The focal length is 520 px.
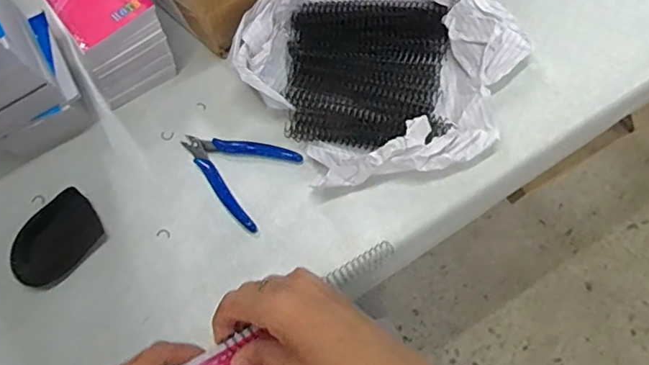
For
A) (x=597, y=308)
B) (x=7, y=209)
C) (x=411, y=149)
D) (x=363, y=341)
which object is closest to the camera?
(x=363, y=341)

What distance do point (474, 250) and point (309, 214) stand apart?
3.084ft

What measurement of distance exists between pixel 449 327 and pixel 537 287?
0.230 m

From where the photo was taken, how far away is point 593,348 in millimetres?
1275

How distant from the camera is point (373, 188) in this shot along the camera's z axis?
1.667 feet

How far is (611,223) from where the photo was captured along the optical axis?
1.349m

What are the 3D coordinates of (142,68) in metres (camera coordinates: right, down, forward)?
(-0.193, -0.120, 0.527)

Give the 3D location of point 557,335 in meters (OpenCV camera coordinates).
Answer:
(0.526, 0.343, 1.285)

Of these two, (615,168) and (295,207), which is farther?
(615,168)

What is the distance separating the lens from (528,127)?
520 millimetres

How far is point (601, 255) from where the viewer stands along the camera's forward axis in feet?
4.369

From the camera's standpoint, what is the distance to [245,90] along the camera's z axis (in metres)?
0.538

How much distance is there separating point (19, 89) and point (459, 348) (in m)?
1.125

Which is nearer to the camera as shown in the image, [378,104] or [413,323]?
[378,104]

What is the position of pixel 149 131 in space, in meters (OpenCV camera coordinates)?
(-0.189, -0.055, 0.545)

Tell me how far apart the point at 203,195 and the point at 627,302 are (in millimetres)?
1157

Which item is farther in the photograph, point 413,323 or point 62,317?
point 413,323

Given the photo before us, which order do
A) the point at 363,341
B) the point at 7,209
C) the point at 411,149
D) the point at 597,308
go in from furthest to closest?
the point at 597,308
the point at 7,209
the point at 411,149
the point at 363,341

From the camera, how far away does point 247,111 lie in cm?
53.7

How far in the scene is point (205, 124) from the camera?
0.541m

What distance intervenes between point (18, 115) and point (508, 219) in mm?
1177

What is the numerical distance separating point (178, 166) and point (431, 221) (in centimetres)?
25.4

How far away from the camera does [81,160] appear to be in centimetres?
53.7
